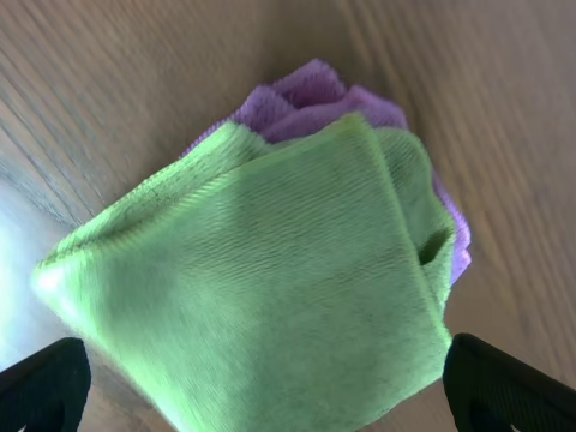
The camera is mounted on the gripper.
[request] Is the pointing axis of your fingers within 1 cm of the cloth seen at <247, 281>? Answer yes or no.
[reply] No.
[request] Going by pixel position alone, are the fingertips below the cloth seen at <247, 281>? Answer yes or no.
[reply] Yes.
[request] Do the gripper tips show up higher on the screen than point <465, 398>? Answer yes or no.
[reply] Yes.
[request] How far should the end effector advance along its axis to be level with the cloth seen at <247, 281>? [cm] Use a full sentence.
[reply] The fingertips would come level with the cloth seen at <247, 281> after a forward move of 6 cm.
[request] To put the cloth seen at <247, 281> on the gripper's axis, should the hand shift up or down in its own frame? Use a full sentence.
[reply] In the gripper frame, the vertical direction toward the cloth seen at <247, 281> is down.
